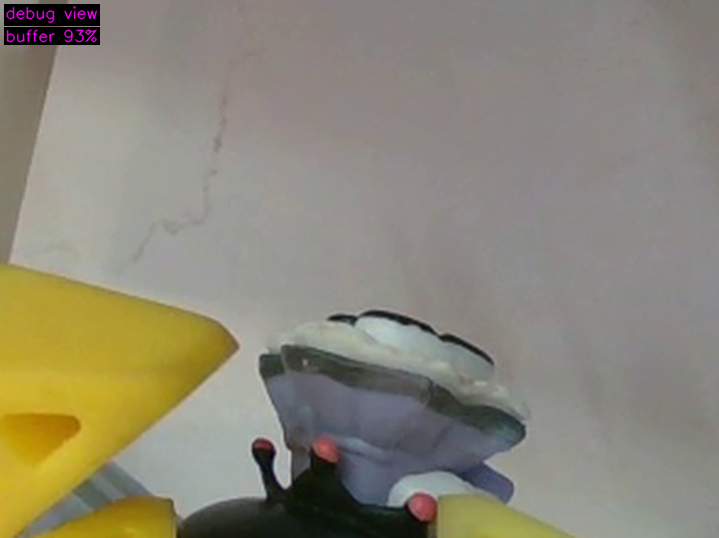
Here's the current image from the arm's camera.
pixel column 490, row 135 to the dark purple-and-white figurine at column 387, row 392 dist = 12.3 inches.
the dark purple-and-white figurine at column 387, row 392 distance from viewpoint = 3.6 inches.
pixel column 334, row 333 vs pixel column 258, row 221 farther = Pixel column 258, row 221.
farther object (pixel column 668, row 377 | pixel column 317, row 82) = Pixel column 317, row 82.
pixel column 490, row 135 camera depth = 15.5 inches.
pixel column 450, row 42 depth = 16.2 inches.
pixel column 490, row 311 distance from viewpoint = 15.2 inches.
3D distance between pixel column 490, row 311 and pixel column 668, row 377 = 3.0 inches.
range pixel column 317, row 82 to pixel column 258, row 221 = 3.0 inches.
